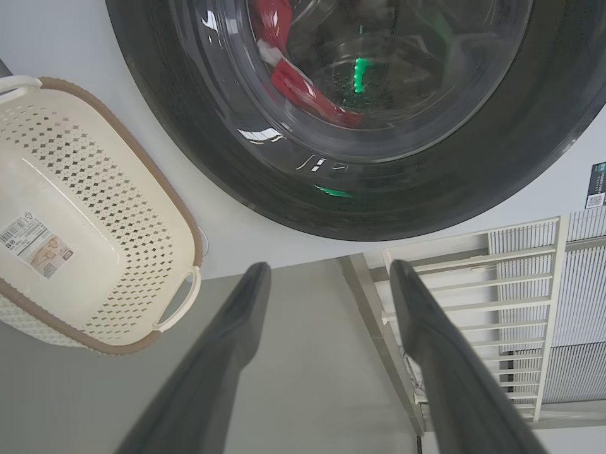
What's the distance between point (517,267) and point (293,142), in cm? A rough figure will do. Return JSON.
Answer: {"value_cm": 159}
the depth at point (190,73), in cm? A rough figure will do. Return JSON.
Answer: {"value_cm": 37}
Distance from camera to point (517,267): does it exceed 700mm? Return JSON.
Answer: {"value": true}
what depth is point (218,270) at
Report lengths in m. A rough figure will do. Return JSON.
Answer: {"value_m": 0.57}
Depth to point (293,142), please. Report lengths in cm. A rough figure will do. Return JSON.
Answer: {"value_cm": 41}
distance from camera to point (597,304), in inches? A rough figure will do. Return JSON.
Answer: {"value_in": 59}
